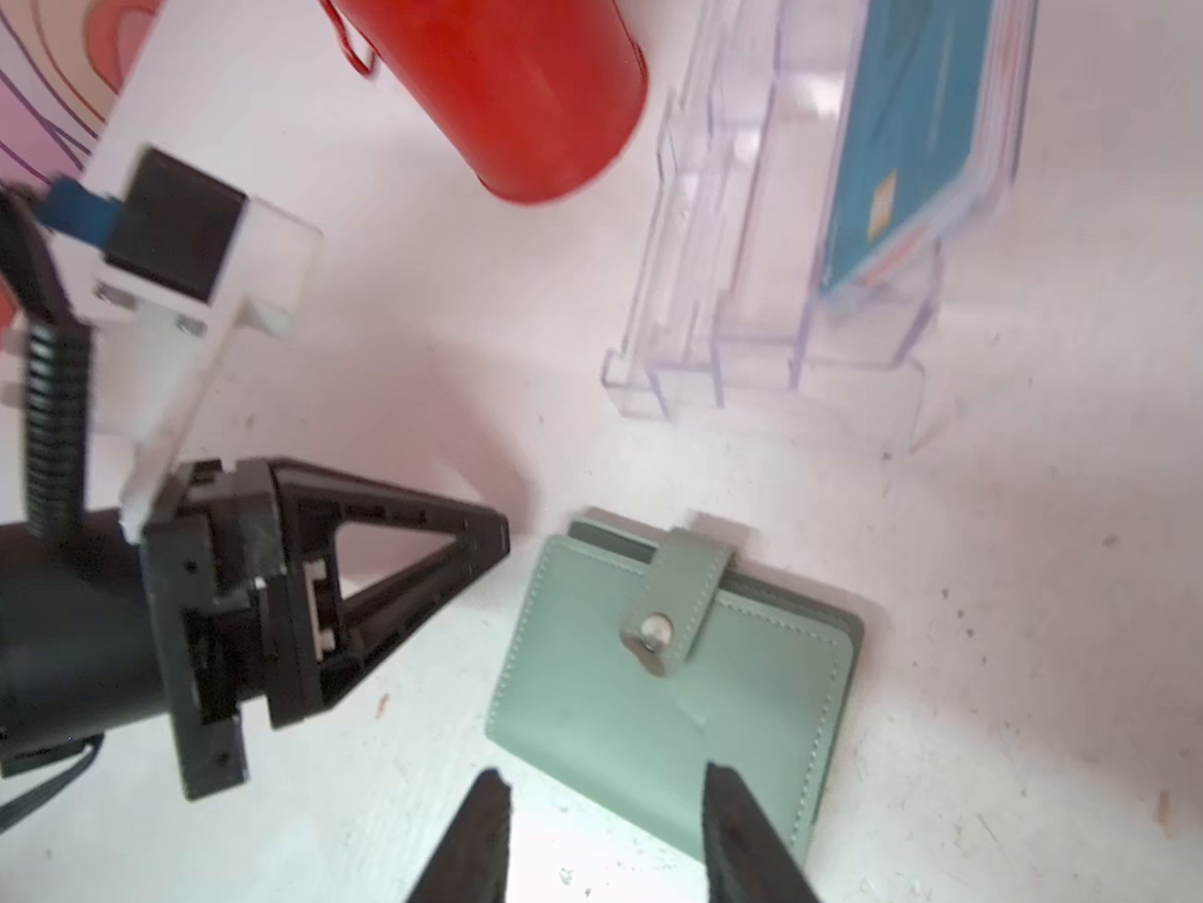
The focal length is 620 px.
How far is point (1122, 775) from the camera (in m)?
0.155
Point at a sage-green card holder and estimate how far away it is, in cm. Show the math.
Position in the image: (672, 666)
Endpoints: (514, 637), (834, 739)
Size in pixels = sqrt((834 - 514)^2 + (739 - 637)^2) = 336 px
True size ≈ 10.4 cm
Depth = focal length * true size / size in pixels = 620 * 10.4 / 336 = 19.2 cm
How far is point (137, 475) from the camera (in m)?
0.154
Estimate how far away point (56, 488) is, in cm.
13.2
